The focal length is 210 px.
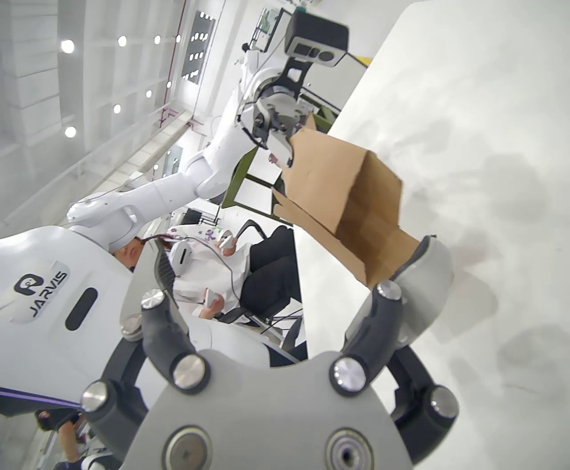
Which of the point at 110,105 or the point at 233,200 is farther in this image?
the point at 110,105

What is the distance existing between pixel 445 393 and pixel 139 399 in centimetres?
10.3

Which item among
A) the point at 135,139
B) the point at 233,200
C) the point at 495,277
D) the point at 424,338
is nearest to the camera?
the point at 495,277

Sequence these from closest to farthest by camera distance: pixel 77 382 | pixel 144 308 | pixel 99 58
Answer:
pixel 144 308
pixel 77 382
pixel 99 58

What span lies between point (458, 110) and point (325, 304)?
378 mm

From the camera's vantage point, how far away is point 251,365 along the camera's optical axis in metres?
0.508

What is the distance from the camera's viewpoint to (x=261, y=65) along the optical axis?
0.343 meters

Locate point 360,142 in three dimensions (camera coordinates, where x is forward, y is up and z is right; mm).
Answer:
(464, 176, 170)

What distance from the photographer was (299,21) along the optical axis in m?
0.212

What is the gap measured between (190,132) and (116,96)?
76.42 inches

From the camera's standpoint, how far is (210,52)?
5.339 meters

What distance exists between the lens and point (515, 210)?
0.614 ft

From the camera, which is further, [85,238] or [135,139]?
[135,139]

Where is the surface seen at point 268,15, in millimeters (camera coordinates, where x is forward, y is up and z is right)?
(4204, 4293, -289)

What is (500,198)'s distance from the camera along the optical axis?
0.665ft

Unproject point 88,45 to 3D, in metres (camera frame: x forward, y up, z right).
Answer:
(3.511, 3.254, -3.579)

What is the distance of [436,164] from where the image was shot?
28.2 centimetres

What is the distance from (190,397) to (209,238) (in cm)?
101.1

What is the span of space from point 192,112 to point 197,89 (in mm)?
698

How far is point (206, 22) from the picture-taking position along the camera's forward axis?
5.213 m

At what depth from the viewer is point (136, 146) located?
18.592ft

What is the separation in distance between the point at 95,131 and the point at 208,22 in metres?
3.945

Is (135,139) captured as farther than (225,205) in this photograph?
Yes
